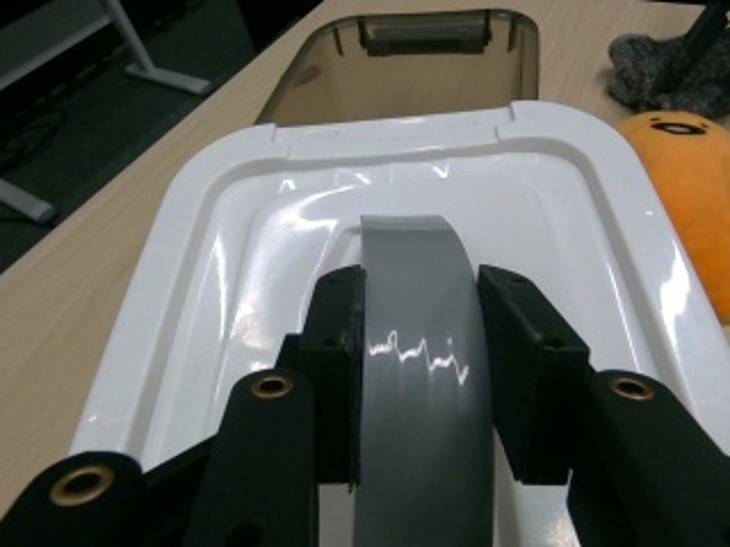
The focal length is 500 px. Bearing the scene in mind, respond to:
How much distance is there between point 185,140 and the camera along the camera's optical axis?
0.55 meters

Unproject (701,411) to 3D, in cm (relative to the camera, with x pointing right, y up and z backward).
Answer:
(8.7, -3.6, -12.5)

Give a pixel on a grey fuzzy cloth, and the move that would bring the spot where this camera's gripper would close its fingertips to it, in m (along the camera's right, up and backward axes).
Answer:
[728,69], offset (0.296, 0.180, -0.295)

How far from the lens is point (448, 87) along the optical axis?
39.1cm

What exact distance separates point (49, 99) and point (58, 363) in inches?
88.47

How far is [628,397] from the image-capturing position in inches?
2.68

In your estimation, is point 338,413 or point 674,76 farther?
point 674,76

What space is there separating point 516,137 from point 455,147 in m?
0.03

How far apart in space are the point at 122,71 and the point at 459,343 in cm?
252.9

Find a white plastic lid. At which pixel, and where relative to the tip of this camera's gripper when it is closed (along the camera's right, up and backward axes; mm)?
[238, 283], offset (-61, 4, -79)

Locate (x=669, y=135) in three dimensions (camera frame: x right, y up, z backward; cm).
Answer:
(17.0, 7.7, -27.1)

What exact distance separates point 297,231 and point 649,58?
41.6 cm

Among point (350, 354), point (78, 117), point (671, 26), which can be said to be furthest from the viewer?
point (78, 117)

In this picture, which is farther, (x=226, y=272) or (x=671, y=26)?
(x=671, y=26)

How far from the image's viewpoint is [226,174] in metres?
0.21

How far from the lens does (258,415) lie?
65mm

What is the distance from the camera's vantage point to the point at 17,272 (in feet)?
1.50

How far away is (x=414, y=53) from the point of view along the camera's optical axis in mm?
381

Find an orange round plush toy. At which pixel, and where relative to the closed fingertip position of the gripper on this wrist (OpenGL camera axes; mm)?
(706, 188), offset (165, 52, -139)

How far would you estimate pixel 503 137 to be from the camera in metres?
0.20

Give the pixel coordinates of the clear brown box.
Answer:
[407, 55]
